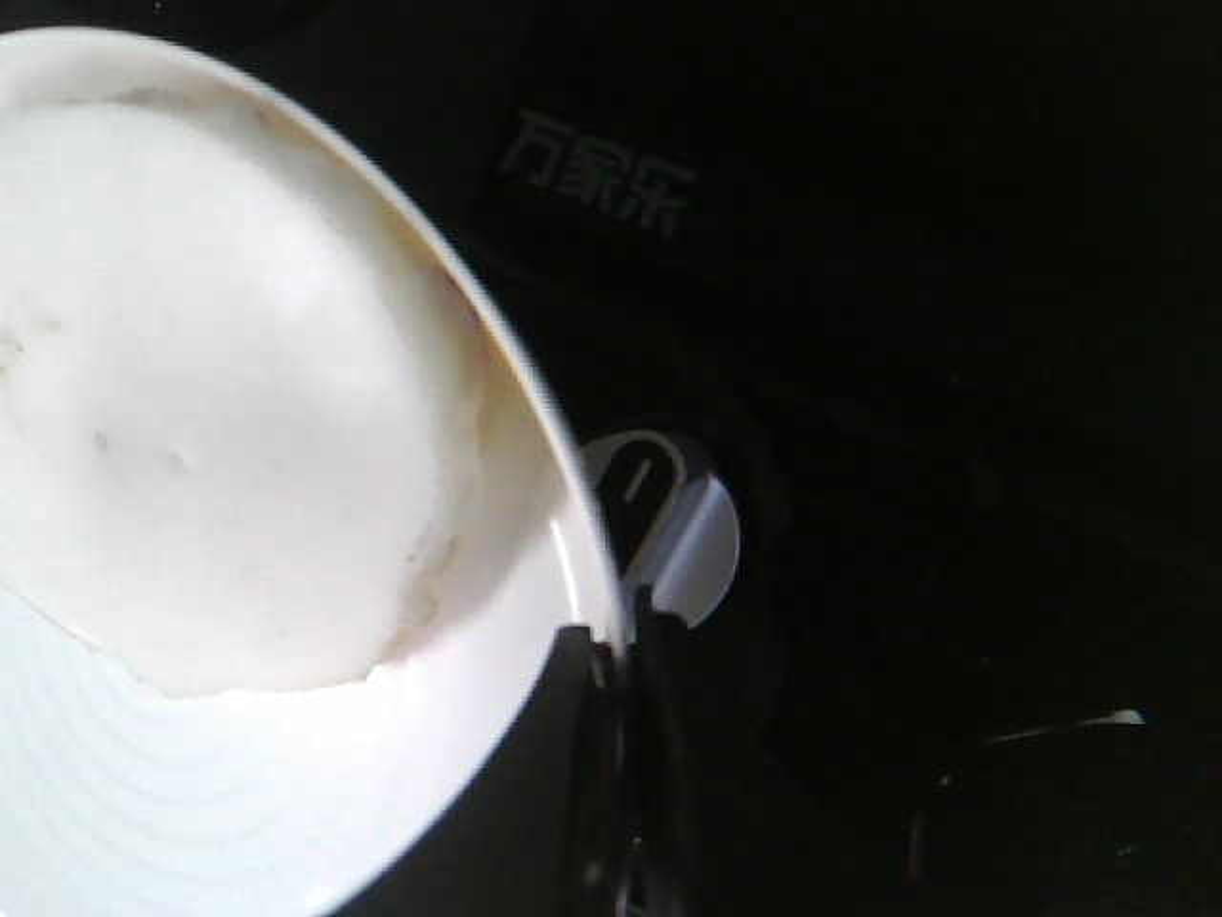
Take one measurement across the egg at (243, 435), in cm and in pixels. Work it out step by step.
Physical span ≈ 7.9 cm
Edge pixels: (243, 106), (243, 688)
Apparent span = 688 - 106 = 582 px
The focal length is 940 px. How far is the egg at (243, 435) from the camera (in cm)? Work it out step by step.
Depth = focal length * physical span / apparent span = 940 * 7.9 / 582 = 12.8 cm
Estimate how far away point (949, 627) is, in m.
0.184
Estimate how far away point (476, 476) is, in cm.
12.4
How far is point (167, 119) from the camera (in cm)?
11.1
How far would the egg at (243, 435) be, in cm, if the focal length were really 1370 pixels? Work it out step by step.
Depth = focal length * physical span / apparent span = 1370 * 7.9 / 582 = 18.6 cm
